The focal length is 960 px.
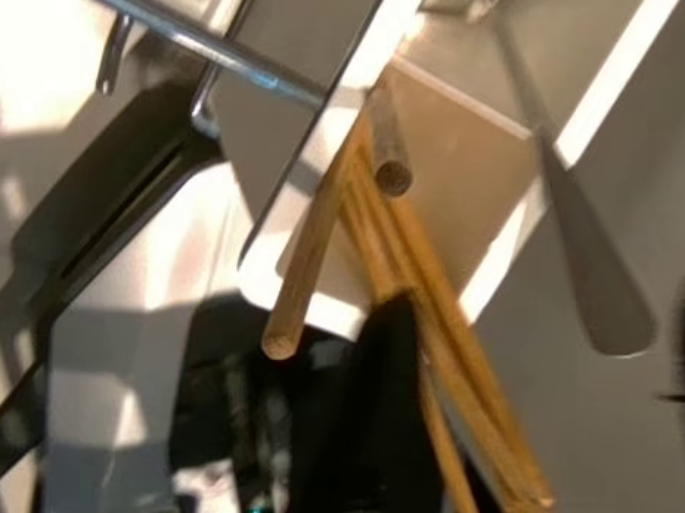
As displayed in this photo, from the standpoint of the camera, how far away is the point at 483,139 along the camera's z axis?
1.018 feet

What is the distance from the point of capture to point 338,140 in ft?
0.91

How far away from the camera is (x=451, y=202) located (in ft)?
1.03

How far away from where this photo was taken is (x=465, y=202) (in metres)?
0.31

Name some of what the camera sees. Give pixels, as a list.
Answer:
- leaning chopsticks (449, 335)

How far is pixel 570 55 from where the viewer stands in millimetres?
301

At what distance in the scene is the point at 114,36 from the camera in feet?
2.81

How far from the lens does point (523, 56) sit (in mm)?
318

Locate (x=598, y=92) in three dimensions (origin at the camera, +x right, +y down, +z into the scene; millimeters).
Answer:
(78, -50, 291)

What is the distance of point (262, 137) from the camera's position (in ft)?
1.19
